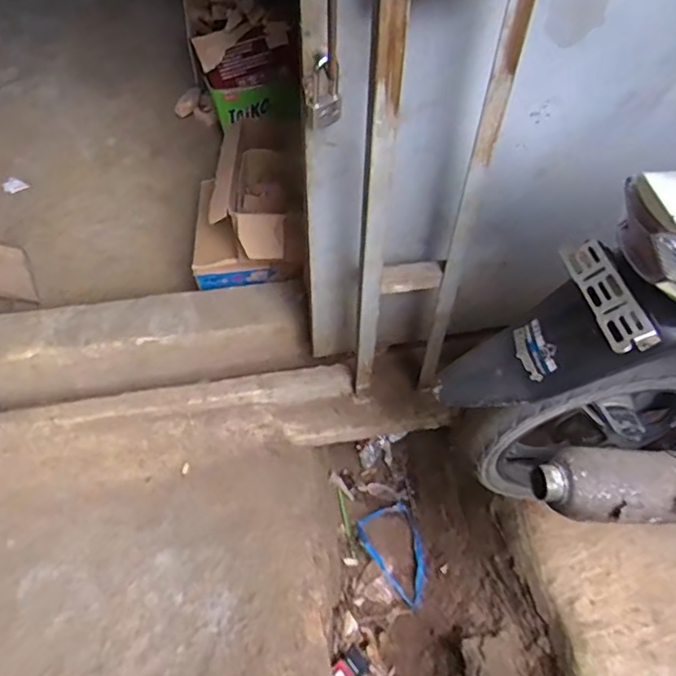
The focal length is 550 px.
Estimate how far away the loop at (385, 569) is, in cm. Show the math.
Opposite edges: (378, 509), (416, 609)
Real size: about 28.0 cm
Size in the image = sqrt((416 - 378)^2 + (609 - 509)^2) = 107 px
Depth = focal length * real size / size in the image = 550 * 28.0 / 107 = 143.9 cm
